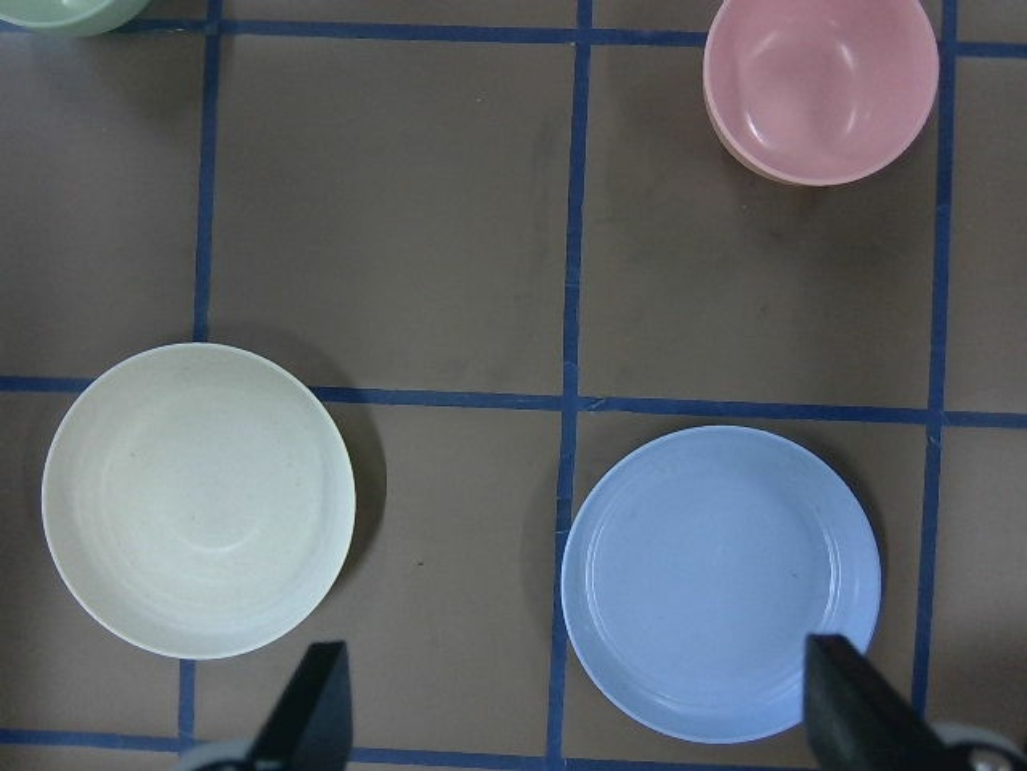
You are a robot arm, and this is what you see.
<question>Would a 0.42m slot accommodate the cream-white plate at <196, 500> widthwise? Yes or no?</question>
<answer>yes</answer>
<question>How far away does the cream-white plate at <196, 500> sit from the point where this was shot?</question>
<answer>0.494m</answer>
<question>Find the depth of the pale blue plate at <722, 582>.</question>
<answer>0.489m</answer>
